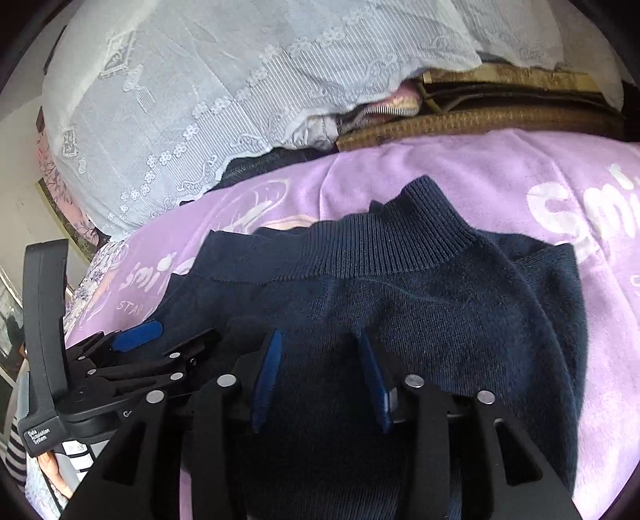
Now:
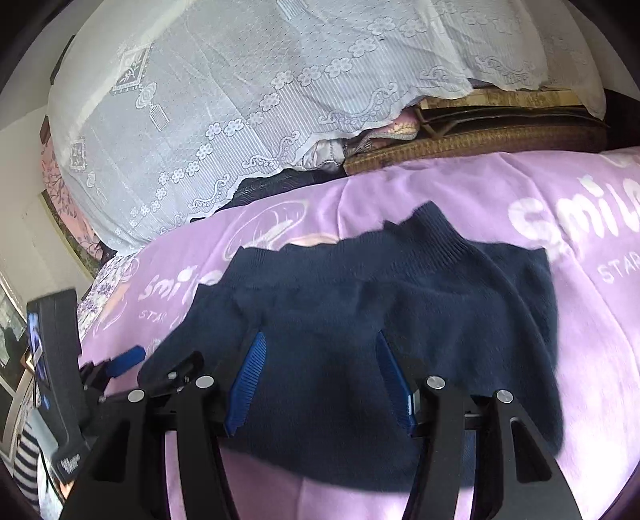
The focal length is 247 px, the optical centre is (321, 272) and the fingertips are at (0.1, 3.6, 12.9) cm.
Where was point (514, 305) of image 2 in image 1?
[533, 316]
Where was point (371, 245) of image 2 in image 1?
[354, 231]
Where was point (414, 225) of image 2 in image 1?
[404, 205]
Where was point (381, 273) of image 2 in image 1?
[363, 268]
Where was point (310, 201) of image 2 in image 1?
[293, 180]
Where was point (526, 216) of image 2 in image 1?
[548, 204]
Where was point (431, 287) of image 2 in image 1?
[426, 288]
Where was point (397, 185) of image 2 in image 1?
[392, 161]
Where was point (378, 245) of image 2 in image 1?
[361, 231]
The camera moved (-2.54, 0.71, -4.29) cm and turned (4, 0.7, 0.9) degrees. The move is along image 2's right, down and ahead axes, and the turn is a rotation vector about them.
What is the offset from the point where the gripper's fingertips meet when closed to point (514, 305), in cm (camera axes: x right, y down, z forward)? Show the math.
Match in image 1: (533, 316)
Lens distortion: too large to triangulate
Estimated depth ≈ 12.7 cm
Right of the camera ≈ 12.9 cm
Down from the camera ≈ 2.2 cm
Offset = (right, down, depth) − fingertips = (12.9, 2.2, 12.7) − (0.1, 3.6, 12.9) = (12.8, -1.4, -0.2) cm
Would closing now pinch that exact spot? no
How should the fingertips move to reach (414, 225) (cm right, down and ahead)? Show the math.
Match in image 1: (404, 205)
Lens distortion: too large to triangulate
Estimated depth ≈ 20.1 cm
Right of the camera ≈ 8.0 cm
Down from the camera ≈ -4.1 cm
Offset = (right, down, depth) − fingertips = (8.0, -4.1, 20.1) − (0.1, 3.6, 12.9) = (7.9, -7.7, 7.2) cm
Would closing now pinch that exact spot? no
